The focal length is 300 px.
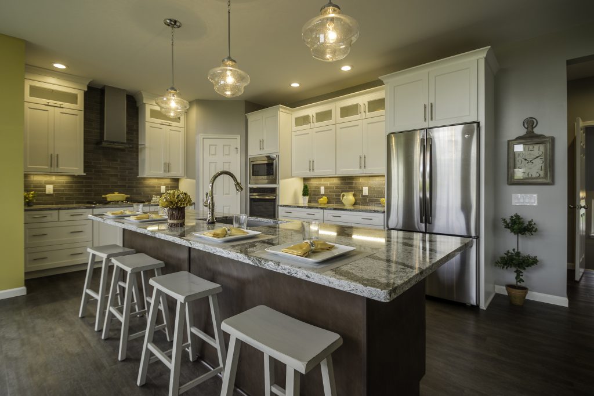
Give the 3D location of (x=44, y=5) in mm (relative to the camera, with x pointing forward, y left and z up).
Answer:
(2605, 2227, 1698)

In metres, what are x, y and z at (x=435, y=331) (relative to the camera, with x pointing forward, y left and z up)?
(2.42, -1.13, -1.09)

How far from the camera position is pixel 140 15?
275 cm

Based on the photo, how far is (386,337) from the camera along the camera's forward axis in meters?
1.24

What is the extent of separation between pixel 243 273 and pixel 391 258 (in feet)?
2.80

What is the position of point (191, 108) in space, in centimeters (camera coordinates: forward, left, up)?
(536, 192, 163)

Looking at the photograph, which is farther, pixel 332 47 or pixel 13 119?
pixel 13 119

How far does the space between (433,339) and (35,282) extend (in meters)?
4.52

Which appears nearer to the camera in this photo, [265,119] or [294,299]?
[294,299]

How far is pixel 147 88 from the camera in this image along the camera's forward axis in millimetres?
4777

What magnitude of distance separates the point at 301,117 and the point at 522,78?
9.50 feet

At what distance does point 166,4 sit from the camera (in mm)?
2578

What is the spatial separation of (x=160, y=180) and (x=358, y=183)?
12.0 feet

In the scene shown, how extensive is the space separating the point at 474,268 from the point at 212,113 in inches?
180

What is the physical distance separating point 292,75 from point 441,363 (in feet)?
12.2

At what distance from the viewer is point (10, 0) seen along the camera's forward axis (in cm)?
253

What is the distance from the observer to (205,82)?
4426mm

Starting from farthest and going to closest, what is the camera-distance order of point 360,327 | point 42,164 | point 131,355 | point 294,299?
1. point 42,164
2. point 131,355
3. point 294,299
4. point 360,327

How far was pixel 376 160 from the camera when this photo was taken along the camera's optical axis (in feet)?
13.1

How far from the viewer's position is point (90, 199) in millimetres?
4762

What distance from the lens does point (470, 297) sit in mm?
2891

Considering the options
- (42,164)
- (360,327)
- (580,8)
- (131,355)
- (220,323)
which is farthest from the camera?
(42,164)

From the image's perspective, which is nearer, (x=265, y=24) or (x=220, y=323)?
(x=220, y=323)
